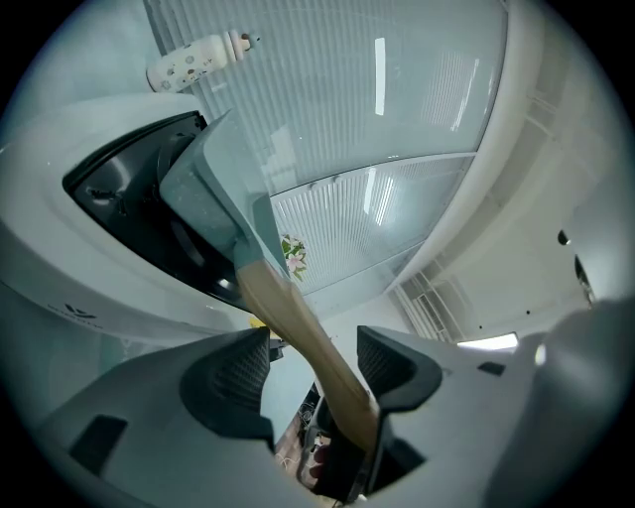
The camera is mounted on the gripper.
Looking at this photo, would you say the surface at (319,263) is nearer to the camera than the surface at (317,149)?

Nope.

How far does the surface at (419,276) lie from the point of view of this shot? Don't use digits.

Three thousand one hundred six millimetres.

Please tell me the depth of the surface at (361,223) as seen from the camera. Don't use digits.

Eight hundred seventy-five millimetres.

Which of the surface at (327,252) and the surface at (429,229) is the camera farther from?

The surface at (429,229).

